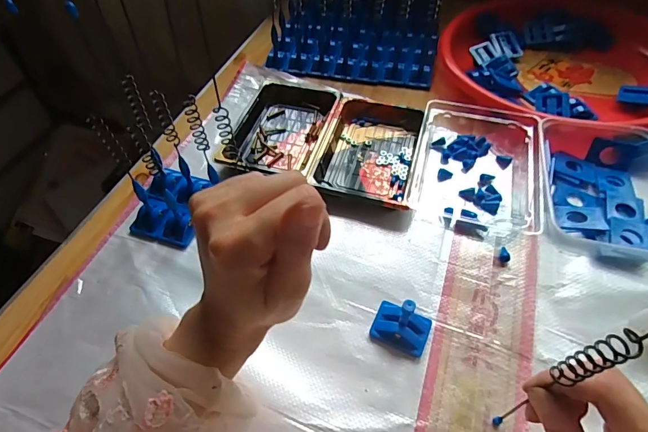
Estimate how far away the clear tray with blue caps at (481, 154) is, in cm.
42.3
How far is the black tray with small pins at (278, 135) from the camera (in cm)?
49.1
